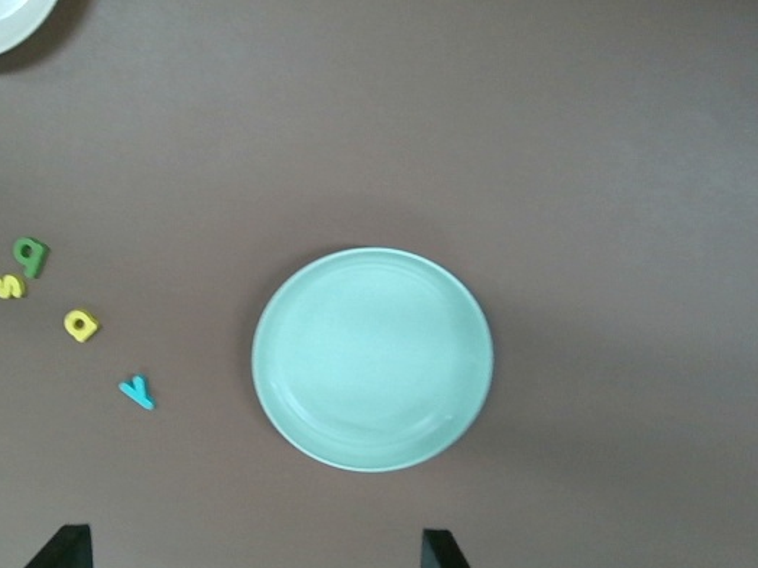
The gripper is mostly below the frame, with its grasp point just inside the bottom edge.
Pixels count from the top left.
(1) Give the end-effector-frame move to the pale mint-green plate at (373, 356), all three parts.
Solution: Right 3.1 inches; up 0.2 inches; forward 12.8 inches.
